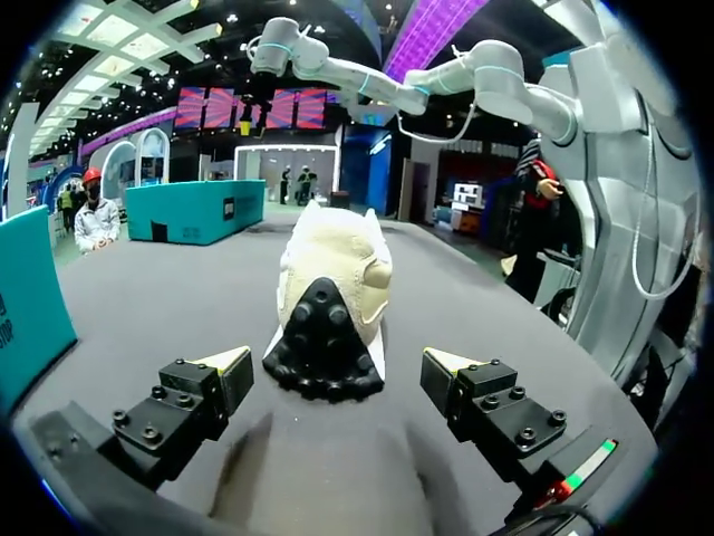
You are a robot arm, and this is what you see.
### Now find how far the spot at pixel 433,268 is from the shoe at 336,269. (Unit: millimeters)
361 millimetres

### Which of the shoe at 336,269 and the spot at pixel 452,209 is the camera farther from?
The spot at pixel 452,209

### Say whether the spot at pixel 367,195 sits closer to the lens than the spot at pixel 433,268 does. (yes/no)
No

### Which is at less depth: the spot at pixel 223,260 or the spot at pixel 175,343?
The spot at pixel 175,343

